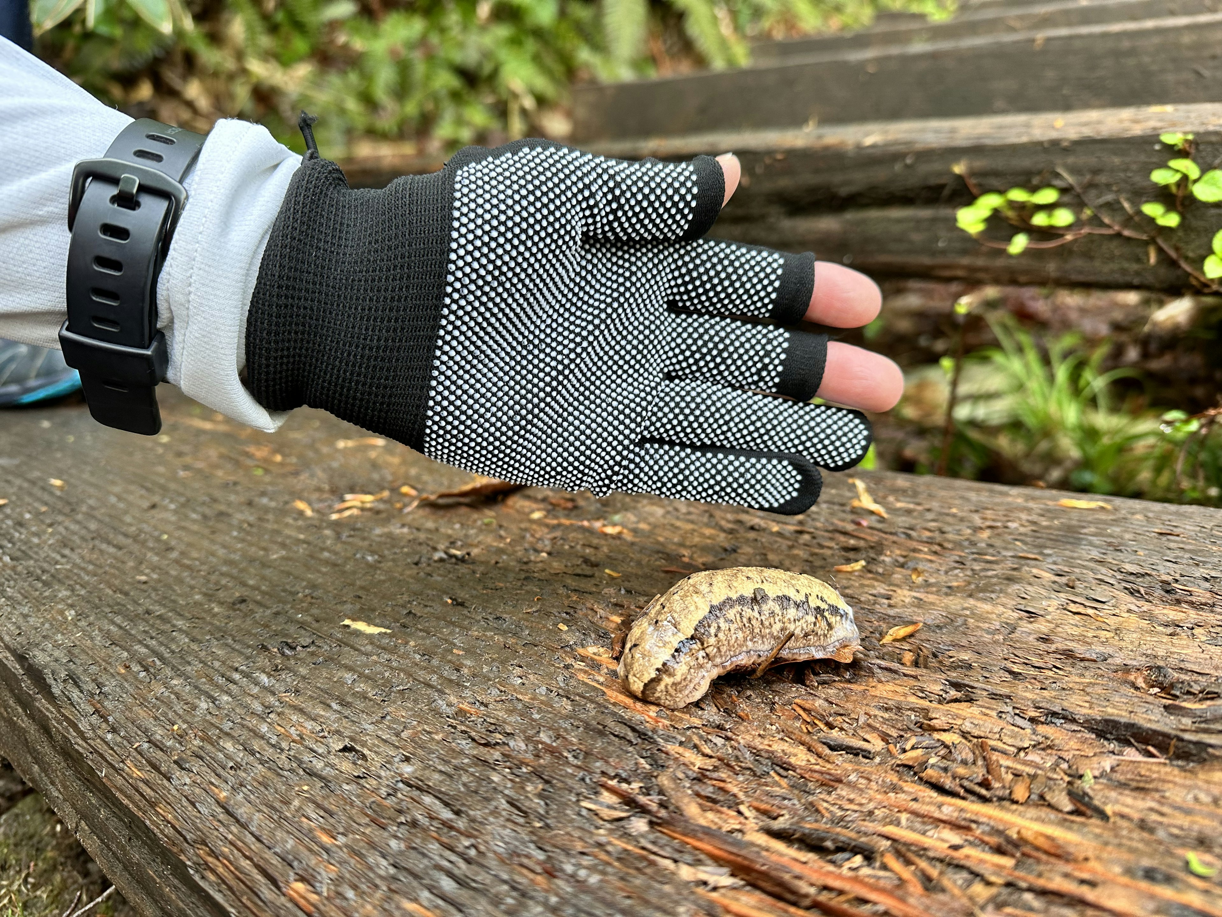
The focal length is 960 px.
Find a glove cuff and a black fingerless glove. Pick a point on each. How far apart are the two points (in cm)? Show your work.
Glove cuff: pixel (351, 298), depth ≈ 31.2 cm
Black fingerless glove: pixel (550, 327), depth ≈ 32.4 cm
Difference across the image ≈ 6.4 cm
Depth difference = 32.4 - 31.2 = 1.2 cm
Total distance = sqrt(difference across the image^2 + depth difference^2) = sqrt(6.4^2 + 1.2^2) = 6.5 cm
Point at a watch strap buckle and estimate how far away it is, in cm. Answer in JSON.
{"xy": [127, 186], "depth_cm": 28.5}
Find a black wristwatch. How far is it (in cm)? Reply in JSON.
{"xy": [123, 269], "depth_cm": 28.7}
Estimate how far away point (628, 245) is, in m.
0.337
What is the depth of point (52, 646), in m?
0.290
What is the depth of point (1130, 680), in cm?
25.6
